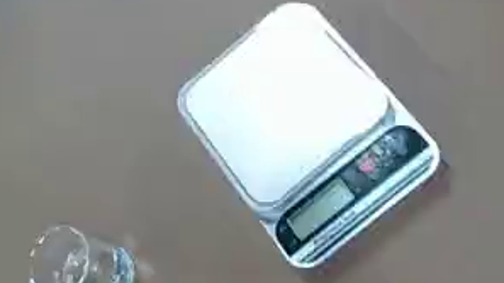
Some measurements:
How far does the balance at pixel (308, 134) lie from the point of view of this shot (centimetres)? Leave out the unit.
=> 52.8
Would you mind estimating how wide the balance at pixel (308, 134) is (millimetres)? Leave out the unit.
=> 143
